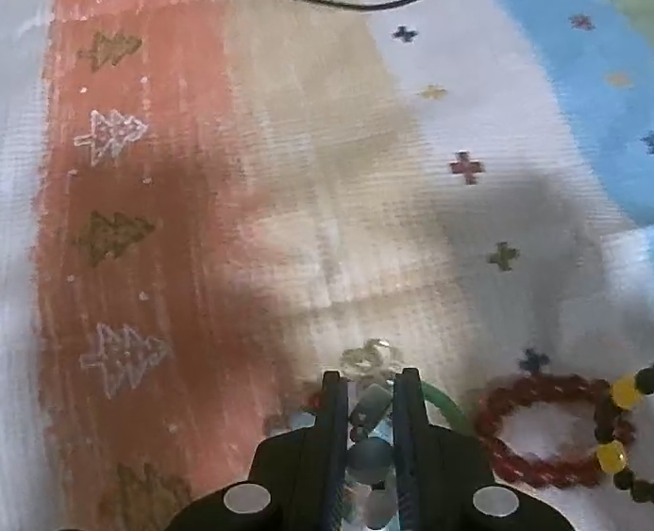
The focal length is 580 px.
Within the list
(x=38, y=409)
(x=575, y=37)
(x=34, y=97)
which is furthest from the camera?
(x=575, y=37)

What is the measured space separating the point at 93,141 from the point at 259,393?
0.545 ft

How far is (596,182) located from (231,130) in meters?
0.21

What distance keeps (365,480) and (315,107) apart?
0.25m

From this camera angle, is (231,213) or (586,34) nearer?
(231,213)

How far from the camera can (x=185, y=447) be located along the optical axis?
0.767 ft

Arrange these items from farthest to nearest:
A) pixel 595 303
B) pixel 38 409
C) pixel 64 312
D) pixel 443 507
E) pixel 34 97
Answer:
pixel 34 97 → pixel 595 303 → pixel 64 312 → pixel 38 409 → pixel 443 507

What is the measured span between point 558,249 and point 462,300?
0.06m

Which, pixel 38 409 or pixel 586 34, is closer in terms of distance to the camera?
pixel 38 409

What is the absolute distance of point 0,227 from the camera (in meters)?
0.27

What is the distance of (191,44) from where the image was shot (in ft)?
1.10

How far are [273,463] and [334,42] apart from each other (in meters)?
0.31

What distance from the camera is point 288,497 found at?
8.0cm

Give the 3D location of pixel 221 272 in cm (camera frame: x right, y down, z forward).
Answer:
(-5.0, 0.3, 27.2)

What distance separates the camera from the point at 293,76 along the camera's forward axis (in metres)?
0.33

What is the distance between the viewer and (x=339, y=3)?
0.36 m

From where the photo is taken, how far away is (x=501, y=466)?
0.794 ft

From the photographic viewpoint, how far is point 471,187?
30.2cm

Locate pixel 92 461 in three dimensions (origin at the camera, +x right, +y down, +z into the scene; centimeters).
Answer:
(-10.2, 8.4, 22.5)

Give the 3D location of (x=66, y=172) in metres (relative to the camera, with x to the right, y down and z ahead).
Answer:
(-0.141, -0.049, 0.288)

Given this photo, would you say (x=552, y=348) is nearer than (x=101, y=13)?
Yes

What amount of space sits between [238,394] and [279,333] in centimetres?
3.4

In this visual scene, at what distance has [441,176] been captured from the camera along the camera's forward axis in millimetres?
304
